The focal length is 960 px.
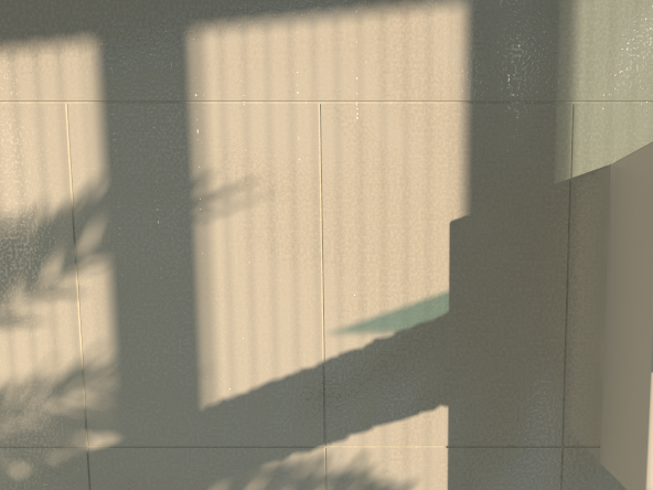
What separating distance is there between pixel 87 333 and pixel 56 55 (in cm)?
89

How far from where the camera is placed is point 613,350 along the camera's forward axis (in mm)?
3027

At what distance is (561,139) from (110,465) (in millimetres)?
1875

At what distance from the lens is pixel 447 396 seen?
3234mm

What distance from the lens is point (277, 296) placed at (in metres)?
3.29

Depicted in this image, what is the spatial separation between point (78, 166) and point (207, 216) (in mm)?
447

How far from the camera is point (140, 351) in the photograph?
10.9ft

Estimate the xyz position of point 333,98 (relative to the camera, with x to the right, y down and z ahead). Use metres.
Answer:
(0.03, -0.46, 3.29)

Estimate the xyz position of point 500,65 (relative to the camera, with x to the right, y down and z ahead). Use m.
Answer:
(0.56, -0.57, 3.25)

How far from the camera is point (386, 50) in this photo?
328 cm

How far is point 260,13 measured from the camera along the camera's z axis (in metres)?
3.32

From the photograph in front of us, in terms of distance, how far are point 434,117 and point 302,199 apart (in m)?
0.50

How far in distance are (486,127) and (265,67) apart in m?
0.74

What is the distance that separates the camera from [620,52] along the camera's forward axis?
322cm

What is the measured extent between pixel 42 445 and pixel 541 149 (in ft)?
6.43

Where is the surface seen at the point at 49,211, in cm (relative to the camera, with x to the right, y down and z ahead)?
(-91, -10, 336)

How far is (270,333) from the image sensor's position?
329 centimetres

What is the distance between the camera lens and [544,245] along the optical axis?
3221 mm
